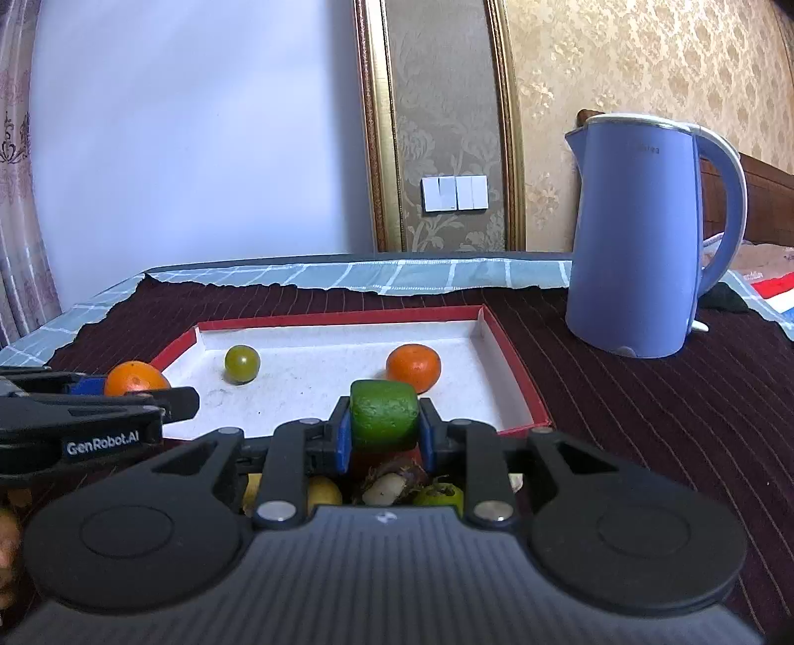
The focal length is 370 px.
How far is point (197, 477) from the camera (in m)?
0.063
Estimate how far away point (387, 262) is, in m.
0.645
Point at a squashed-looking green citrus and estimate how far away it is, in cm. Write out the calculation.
Pixel: (383, 413)
Endpoints: (381, 379), (387, 452)
Size in the image = sqrt((387 - 381)^2 + (452 - 379)^2) = 73 px
Physical size ≈ 2.7 cm
Distance = focal length * physical size / size in the image = 370 * 2.7 / 73 = 13.7 cm
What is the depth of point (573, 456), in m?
0.075
